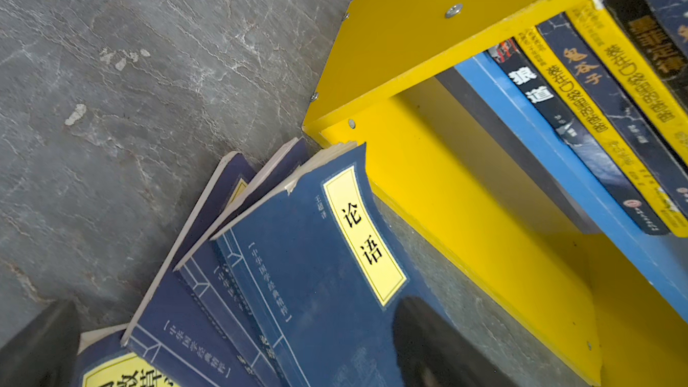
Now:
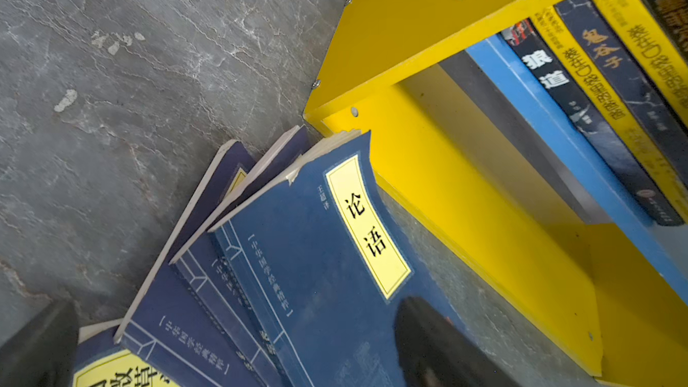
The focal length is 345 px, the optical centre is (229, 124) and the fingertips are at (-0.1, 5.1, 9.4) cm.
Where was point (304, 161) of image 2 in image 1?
[302, 172]
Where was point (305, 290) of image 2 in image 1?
[304, 296]
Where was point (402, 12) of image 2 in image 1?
[396, 29]
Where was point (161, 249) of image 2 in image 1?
[166, 257]
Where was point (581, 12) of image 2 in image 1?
[561, 32]
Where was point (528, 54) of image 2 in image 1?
[514, 70]
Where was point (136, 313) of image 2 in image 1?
[141, 317]
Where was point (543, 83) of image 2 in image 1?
[529, 97]
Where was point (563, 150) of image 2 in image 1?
[549, 161]
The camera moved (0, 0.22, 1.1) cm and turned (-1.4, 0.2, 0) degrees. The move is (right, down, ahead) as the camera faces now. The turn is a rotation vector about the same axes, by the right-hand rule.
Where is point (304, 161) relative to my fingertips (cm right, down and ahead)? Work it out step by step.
Match in image 1: (302, 172)
Lens distortion: small
Without the rotation = (302, 172) rotated by (1.4, -0.2, 0) degrees = (301, 163)
Parallax in x = 301 − 304 = -3 px, too small to triangulate
Depth ≈ 22.8 cm
Right of the camera ≈ 4.9 cm
Down from the camera ≈ 2.3 cm
From the fingertips = (right, down, depth) − fingertips = (4.9, 2.3, 22.8) − (-0.1, 5.1, 9.4) = (5.0, -2.8, 13.4) cm
Would closing now pinch that exact spot? no
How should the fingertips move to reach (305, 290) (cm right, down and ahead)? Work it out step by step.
Match in image 1: (304, 296)
Lens distortion: small
Without the rotation = (304, 296) rotated by (1.4, -0.2, 0) degrees = (302, 285)
Parallax in y = 285 − 290 = -5 px, too small to triangulate
Depth ≈ 20.9 cm
Right of the camera ≈ 4.6 cm
Down from the camera ≈ 9.4 cm
From the fingertips = (right, down, depth) − fingertips = (4.6, 9.4, 20.9) − (-0.1, 5.1, 9.4) = (4.7, 4.3, 11.5) cm
Would closing now pinch that exact spot? no
